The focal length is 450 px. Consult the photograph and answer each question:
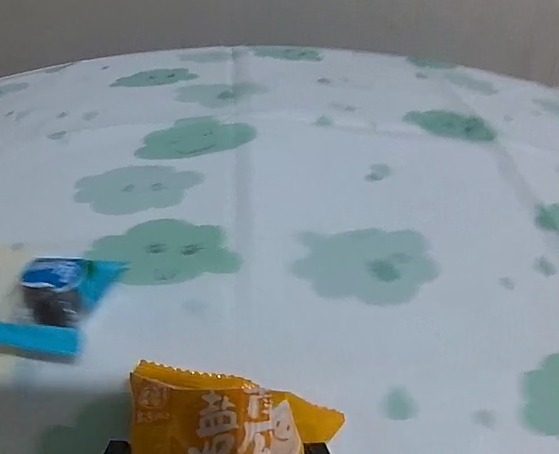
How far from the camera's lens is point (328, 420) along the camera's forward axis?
12.3 cm

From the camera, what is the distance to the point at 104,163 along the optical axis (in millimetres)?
244

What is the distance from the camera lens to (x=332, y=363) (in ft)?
0.497

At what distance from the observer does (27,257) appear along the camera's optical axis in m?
0.186

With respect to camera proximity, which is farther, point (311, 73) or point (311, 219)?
point (311, 73)

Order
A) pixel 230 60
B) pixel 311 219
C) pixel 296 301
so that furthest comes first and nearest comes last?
1. pixel 230 60
2. pixel 311 219
3. pixel 296 301

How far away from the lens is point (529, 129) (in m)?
0.326

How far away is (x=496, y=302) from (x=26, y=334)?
0.194 m

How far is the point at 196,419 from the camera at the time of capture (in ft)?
0.318

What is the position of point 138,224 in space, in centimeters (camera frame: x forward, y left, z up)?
(20.3, 6.6, 0.3)

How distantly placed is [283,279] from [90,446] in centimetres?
9.9

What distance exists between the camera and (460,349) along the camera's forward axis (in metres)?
0.160

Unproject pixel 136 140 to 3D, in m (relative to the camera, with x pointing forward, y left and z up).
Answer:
(0.264, 0.086, 0.056)

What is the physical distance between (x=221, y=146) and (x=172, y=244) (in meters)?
0.086

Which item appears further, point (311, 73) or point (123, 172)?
point (311, 73)

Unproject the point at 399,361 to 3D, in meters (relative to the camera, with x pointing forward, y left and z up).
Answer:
(0.154, -0.045, -0.047)

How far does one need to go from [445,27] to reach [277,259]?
1.038m

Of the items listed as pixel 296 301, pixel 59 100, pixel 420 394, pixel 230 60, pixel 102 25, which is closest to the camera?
pixel 420 394

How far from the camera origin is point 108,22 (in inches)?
36.73

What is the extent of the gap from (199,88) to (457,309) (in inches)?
9.62

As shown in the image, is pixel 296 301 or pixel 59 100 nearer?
pixel 296 301

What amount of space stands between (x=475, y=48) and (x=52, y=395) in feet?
3.886

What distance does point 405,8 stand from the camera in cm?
95.6
